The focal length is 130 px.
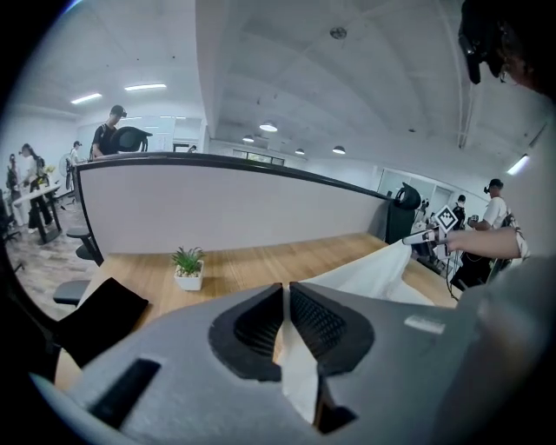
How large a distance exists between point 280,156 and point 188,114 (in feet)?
13.12

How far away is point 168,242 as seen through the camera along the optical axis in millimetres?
279

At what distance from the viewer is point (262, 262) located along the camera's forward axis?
355 mm

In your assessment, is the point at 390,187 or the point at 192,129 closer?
the point at 192,129

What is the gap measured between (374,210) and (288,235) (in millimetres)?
628

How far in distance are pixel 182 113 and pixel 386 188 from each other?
311.76 inches

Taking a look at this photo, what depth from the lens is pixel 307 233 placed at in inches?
20.04

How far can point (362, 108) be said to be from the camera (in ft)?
9.28

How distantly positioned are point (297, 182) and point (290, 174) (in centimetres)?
3.7

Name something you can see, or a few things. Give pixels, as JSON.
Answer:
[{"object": "cream cloth", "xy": [299, 382]}]

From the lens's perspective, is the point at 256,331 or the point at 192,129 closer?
the point at 256,331

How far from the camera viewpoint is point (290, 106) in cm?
349.9

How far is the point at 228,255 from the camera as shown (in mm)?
348

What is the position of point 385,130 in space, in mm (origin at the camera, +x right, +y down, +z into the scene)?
(3716, -3245, 3487)

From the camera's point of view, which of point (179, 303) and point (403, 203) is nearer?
point (179, 303)

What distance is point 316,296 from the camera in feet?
0.27

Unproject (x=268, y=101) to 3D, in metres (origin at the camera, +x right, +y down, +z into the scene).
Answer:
(-0.434, -3.725, 3.274)

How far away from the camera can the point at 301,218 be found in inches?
18.02
